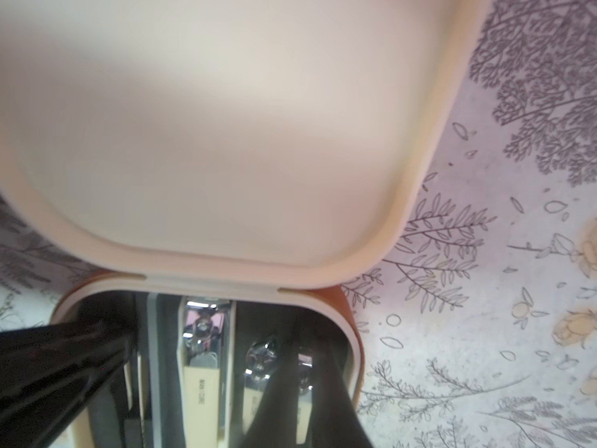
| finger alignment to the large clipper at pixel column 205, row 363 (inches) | 1.4 to the left / 0.1 down |
